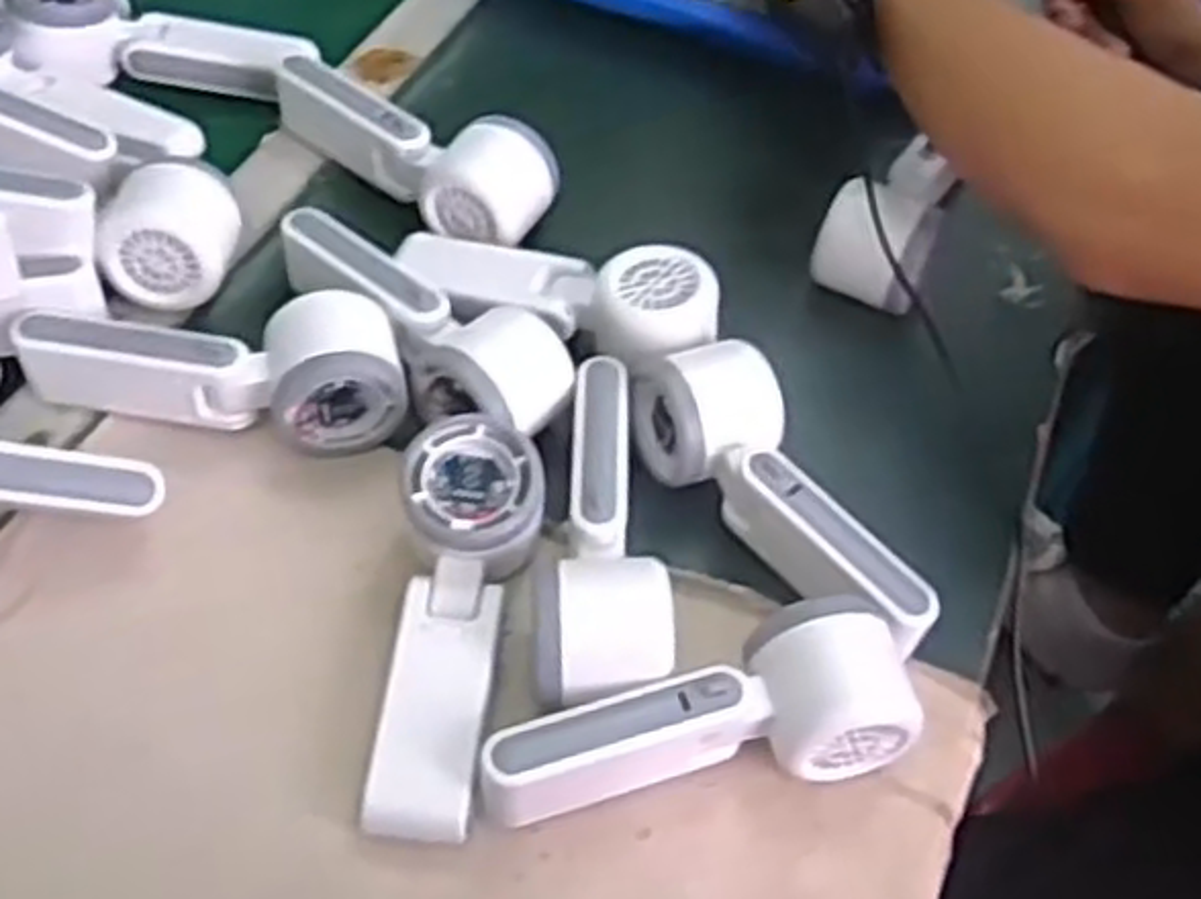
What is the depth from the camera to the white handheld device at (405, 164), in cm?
67.1
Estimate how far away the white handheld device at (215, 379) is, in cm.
57.3
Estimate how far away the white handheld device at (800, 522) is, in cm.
55.4
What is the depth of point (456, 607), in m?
0.478
